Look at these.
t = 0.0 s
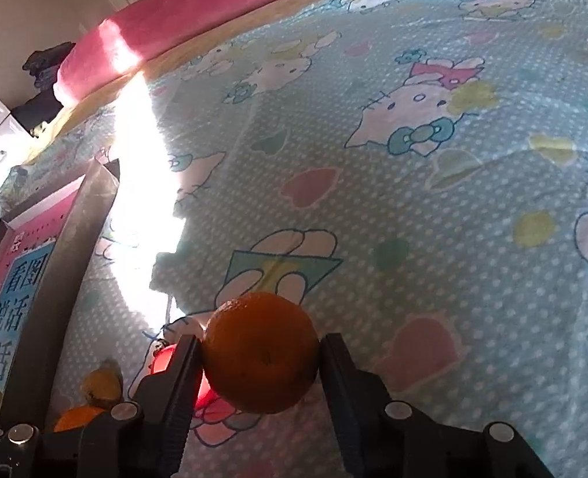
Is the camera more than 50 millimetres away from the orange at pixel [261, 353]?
Yes.
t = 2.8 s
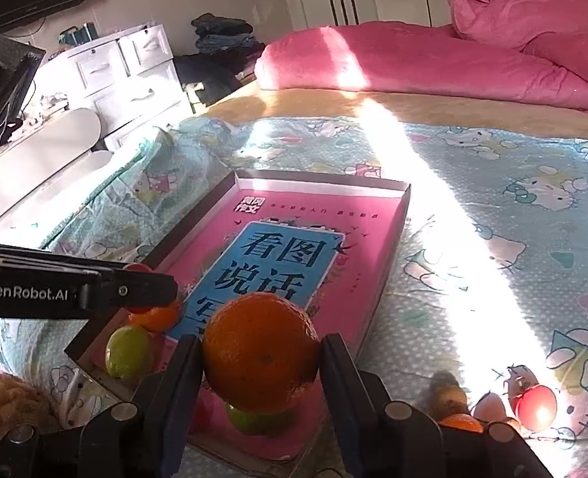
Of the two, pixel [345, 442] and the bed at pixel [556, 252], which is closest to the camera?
Pixel [345, 442].
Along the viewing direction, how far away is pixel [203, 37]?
2019 millimetres.
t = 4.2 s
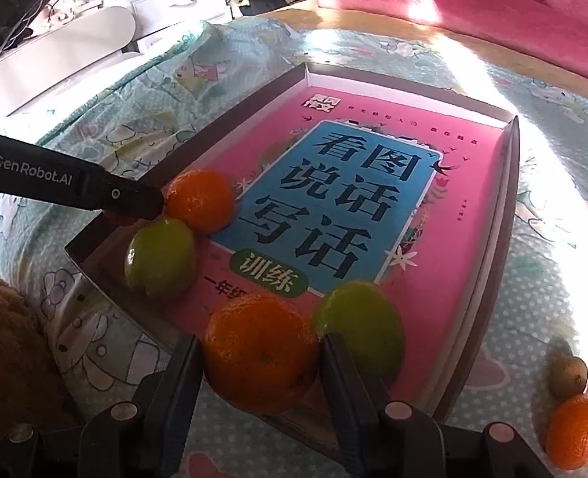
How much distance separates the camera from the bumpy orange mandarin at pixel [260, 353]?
102 millimetres.
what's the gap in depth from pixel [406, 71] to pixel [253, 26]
112 millimetres.
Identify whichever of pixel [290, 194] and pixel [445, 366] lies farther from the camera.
Pixel [290, 194].
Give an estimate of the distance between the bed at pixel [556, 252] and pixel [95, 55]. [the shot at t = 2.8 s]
1592 millimetres.
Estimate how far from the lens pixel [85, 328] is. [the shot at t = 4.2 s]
199 millimetres.
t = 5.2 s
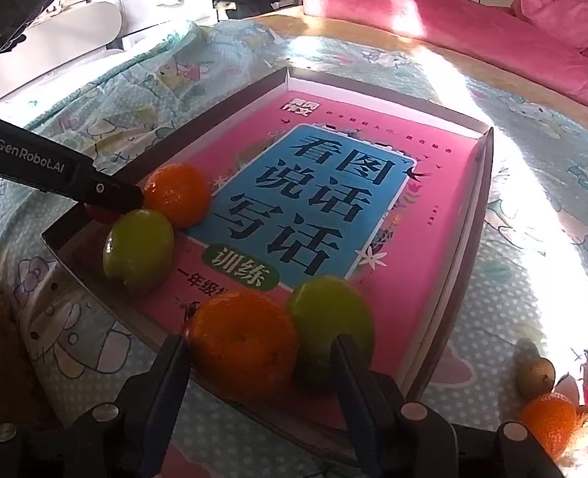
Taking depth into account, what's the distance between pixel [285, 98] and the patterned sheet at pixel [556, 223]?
295 millimetres.
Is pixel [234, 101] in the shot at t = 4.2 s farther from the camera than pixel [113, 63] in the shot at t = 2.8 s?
No.
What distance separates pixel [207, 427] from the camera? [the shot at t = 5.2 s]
148 millimetres.
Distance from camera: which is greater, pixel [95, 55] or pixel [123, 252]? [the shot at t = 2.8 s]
Pixel [95, 55].
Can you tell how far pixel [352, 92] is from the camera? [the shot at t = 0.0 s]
252 millimetres.
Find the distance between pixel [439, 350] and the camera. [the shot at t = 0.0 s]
118 millimetres.
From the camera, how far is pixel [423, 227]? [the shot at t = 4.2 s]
217 millimetres.
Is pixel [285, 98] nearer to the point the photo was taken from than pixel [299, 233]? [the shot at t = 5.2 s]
No.
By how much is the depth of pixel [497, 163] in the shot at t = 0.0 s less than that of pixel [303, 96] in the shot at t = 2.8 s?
644 millimetres.
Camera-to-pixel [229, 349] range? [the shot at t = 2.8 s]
103 millimetres.
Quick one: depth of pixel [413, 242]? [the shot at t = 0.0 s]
154 millimetres.
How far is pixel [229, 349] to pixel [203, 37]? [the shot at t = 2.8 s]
2420 millimetres.
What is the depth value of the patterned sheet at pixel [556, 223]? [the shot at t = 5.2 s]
250 millimetres.
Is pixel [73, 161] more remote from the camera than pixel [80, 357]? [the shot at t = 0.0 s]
Yes.
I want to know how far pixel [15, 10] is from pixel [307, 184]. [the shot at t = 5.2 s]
215 millimetres.
